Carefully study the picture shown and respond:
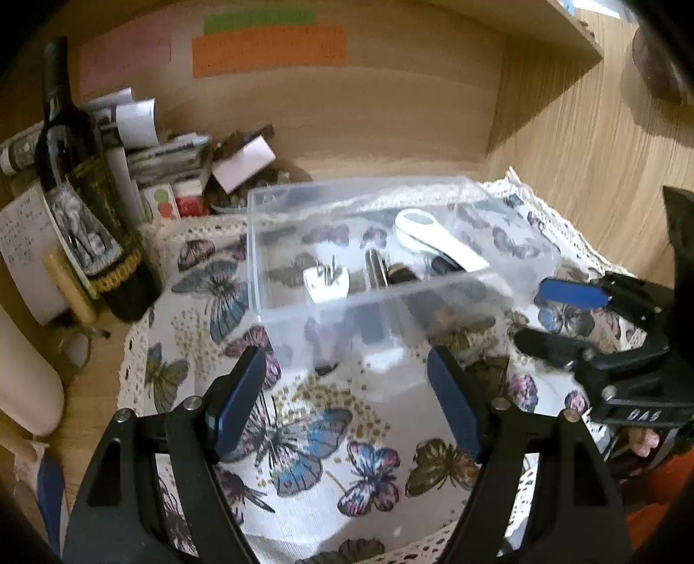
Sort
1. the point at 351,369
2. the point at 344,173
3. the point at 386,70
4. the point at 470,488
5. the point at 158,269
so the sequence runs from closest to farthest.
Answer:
the point at 470,488
the point at 351,369
the point at 158,269
the point at 386,70
the point at 344,173

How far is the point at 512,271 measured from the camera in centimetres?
17.8

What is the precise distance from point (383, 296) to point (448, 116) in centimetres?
41.6

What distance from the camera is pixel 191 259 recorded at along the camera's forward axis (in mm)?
255

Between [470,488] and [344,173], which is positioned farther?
[344,173]

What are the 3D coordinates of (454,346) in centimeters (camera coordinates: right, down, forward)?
(9.0, 5.6, 20.7)

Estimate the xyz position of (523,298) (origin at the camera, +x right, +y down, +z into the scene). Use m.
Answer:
(0.178, 0.018, 0.228)

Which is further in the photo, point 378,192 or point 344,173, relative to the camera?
point 344,173

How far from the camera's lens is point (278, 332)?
14.5 cm

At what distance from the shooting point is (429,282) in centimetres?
15.6

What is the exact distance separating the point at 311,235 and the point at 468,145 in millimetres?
379

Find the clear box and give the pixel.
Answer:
(382, 260)

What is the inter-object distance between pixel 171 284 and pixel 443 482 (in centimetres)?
29.2

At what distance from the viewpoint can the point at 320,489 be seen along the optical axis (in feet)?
0.411

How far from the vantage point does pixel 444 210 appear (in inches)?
13.35

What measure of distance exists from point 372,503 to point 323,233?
27.4 cm

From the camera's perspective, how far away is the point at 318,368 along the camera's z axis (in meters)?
0.189

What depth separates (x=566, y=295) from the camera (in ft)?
0.500
